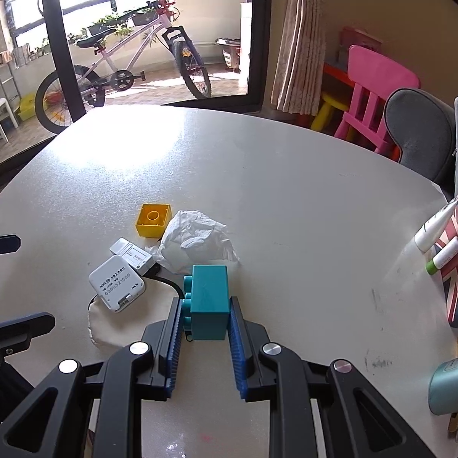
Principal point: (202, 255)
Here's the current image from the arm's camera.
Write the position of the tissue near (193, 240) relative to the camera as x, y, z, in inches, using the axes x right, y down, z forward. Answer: (-0.3, -0.3, 8.2)
